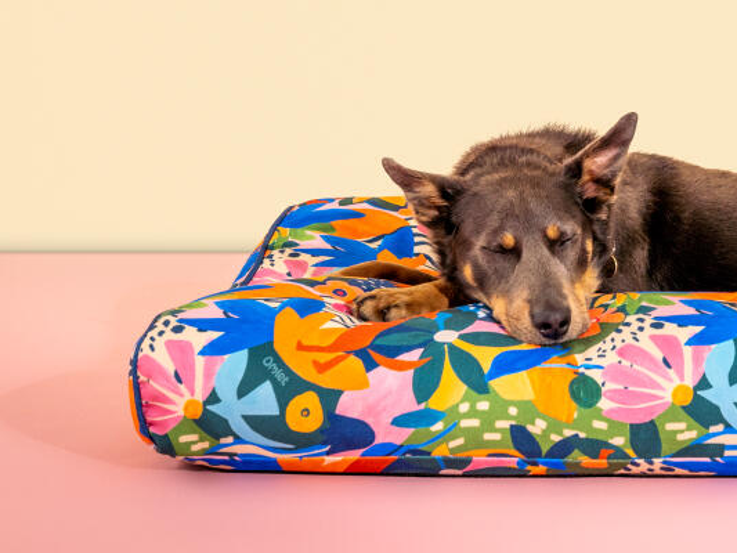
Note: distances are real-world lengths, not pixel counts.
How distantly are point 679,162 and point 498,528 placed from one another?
1.99m

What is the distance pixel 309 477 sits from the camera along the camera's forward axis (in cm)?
320

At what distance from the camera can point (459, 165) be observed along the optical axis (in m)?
4.08

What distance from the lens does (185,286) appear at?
6369 mm

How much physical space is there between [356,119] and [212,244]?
3.85 ft

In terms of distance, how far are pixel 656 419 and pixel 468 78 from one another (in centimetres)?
435

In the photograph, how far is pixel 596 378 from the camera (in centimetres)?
301

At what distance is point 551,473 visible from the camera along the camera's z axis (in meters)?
3.08

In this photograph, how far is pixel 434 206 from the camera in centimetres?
368

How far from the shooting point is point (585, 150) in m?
3.47

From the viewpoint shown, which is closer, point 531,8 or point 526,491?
point 526,491

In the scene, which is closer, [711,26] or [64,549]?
[64,549]

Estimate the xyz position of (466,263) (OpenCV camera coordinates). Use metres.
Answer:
(0.27, -0.04, 3.54)

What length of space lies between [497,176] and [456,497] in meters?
1.05

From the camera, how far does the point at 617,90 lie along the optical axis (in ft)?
22.7

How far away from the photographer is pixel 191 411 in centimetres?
315

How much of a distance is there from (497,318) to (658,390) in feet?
1.71

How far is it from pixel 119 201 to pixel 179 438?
471 cm

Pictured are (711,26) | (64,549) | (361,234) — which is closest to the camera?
(64,549)

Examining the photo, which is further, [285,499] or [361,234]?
[361,234]

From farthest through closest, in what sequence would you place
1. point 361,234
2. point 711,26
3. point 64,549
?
point 711,26 → point 361,234 → point 64,549

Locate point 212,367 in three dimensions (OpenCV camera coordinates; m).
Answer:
(-0.36, 0.21, 3.15)

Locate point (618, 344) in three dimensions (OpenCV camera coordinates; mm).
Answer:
(601, 166, 3080)
